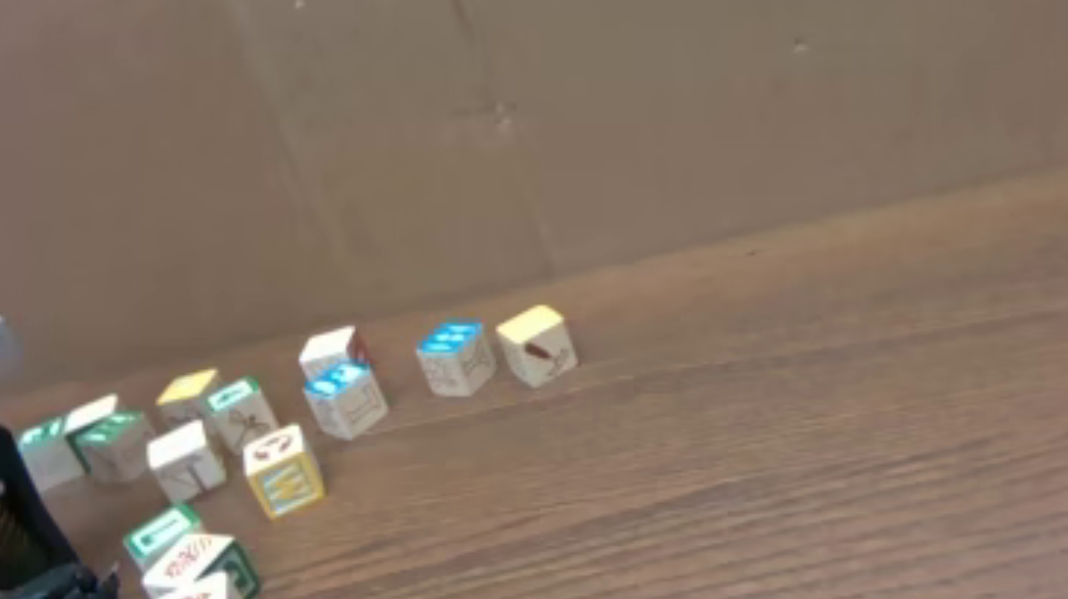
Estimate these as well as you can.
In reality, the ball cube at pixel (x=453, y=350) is 39 millimeters wide.
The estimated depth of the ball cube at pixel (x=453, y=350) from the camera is 527 millimeters.
